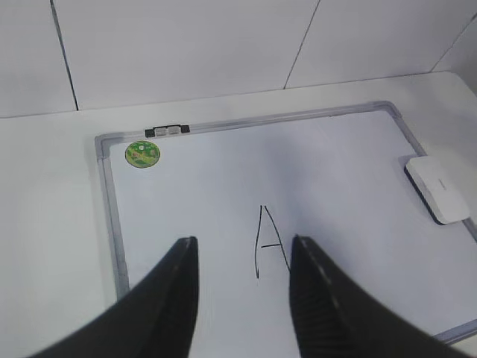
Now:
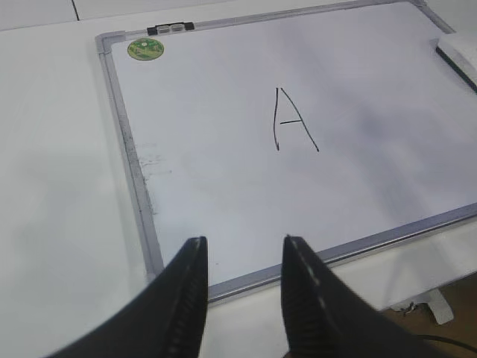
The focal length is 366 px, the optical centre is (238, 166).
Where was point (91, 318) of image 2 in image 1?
out of view
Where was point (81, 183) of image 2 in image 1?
[75, 312]
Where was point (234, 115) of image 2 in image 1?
[220, 237]
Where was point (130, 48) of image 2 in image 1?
[127, 152]
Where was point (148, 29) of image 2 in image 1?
[146, 131]
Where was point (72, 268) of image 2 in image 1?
out of view
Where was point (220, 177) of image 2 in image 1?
[203, 308]
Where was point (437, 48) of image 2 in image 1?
[405, 168]
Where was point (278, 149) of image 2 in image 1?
[257, 277]
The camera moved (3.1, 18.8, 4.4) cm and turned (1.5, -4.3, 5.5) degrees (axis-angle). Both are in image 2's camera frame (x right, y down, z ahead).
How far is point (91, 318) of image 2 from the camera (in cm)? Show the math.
In image 1: out of view, so can't triangulate
Depth: about 33.7 cm
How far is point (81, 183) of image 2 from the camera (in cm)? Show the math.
In image 1: (75, 312)
Lens distortion: small
Without the rotation = (75, 312) rotated by (-1.5, 4.3, -5.5) degrees = (120, 332)
Parallax in y = 332 - 183 = 149 px
Pixels from centre = 332 - 166 = 166 px
Depth = (focal length * move down - pixels from centre * move ahead) / parallax = (366 * 18.8 - 166 * 4.4) / 149 = (6880.8 - 730.4) / 149 = 6150.4 / 149 = 41.3 cm
